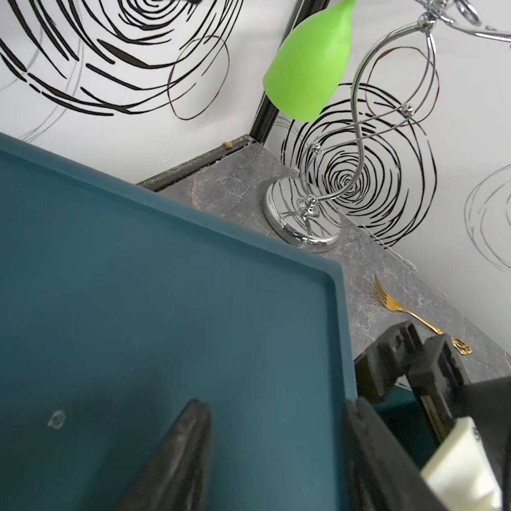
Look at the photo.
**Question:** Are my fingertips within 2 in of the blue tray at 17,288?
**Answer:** No

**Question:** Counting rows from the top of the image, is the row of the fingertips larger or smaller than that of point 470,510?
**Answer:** Smaller

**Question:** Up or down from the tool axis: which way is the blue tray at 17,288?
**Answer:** Up

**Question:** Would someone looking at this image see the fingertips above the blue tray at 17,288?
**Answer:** No

